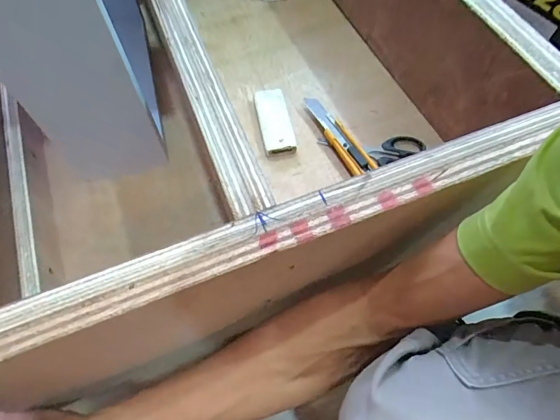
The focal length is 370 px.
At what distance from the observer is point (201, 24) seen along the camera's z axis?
0.59m

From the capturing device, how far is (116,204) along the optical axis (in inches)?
17.44

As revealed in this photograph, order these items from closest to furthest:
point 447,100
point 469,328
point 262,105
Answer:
point 469,328 → point 447,100 → point 262,105

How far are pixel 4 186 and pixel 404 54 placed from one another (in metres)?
0.50

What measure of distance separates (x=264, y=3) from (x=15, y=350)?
1.911 feet

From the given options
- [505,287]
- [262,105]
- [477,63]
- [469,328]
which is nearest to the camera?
[505,287]

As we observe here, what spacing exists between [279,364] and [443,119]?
34.4 centimetres

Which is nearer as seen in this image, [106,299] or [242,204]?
[106,299]

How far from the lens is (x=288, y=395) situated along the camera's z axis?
1.031 ft

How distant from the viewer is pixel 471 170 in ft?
0.95

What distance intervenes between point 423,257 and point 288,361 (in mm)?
141

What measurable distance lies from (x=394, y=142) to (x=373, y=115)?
1.97 inches

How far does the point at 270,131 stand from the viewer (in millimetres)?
476

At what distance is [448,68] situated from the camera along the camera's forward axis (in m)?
0.43

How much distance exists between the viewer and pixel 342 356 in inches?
12.38

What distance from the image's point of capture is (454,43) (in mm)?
407

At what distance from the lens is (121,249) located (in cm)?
41.1

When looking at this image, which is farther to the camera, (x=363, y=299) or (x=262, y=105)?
(x=262, y=105)

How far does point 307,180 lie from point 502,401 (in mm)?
297

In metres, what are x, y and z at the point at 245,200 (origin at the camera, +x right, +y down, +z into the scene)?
(-0.026, -0.007, 0.278)

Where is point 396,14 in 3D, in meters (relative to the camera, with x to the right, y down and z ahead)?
(0.143, -0.240, 0.463)

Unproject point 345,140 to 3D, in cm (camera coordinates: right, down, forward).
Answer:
(8.3, -8.8, 47.2)

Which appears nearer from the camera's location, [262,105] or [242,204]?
[242,204]
